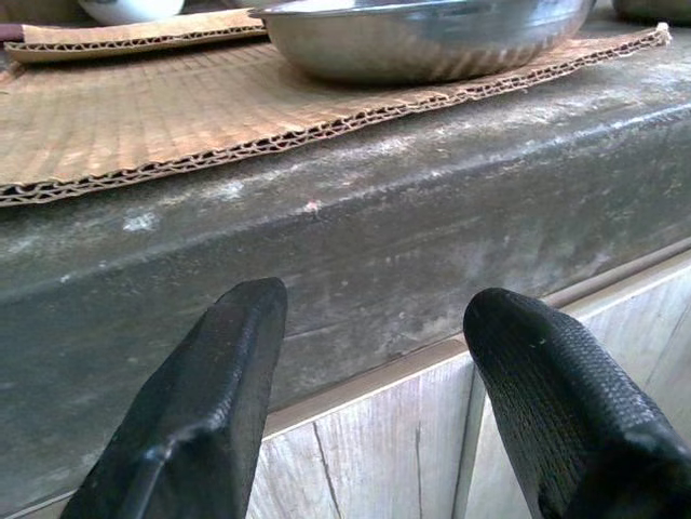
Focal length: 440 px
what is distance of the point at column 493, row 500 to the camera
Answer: It's roughly 0.32 m from the lens.
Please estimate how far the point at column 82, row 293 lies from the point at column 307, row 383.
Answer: Roughly 0.09 m.
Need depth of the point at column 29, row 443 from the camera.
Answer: The depth is 0.13 m.
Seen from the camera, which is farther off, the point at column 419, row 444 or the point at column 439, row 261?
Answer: That would be the point at column 419, row 444.
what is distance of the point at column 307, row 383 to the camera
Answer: 0.17 m or so.
